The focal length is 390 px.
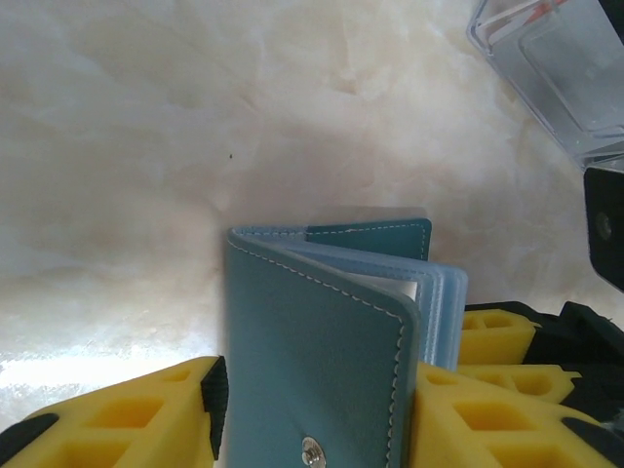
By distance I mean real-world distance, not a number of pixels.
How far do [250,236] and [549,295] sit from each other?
0.626ft

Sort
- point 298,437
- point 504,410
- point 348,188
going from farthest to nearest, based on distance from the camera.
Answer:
point 348,188 → point 298,437 → point 504,410

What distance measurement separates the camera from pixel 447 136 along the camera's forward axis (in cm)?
16.1

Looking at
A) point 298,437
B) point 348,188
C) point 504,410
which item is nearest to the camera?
point 504,410

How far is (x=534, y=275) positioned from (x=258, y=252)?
175 mm

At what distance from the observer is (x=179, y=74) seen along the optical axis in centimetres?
11.1

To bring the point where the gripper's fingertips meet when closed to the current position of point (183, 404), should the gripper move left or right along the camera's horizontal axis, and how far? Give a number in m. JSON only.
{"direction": "left", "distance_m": 0.022}

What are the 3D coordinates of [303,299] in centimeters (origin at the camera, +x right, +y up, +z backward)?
(0.0, -1.5, -9.3)

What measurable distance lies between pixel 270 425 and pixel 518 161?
163mm

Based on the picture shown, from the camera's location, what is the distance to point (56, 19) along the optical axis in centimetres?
9.6

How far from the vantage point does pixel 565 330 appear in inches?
5.77

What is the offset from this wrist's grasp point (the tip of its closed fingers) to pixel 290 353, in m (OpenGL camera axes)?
(-0.005, 0.004, -0.007)

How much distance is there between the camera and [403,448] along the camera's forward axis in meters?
0.074

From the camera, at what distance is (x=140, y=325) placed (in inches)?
4.79

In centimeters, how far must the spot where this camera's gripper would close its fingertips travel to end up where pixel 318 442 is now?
1.6

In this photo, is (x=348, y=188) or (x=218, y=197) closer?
(x=218, y=197)

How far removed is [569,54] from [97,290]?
19.3cm

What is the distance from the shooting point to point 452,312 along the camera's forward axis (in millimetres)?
116

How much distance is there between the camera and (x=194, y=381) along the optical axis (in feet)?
0.249

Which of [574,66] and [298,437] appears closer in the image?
[298,437]

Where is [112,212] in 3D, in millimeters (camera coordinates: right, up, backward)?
(-56, 7, -111)

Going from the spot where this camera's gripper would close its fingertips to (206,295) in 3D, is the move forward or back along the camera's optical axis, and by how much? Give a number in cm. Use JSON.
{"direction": "forward", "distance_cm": 3.6}

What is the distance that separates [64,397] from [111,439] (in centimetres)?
7.5

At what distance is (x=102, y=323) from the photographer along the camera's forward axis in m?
0.117

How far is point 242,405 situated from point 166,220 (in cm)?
6.6

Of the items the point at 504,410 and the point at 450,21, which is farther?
the point at 450,21

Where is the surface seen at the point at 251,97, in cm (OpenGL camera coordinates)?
(-1.7, 4.4, -12.2)
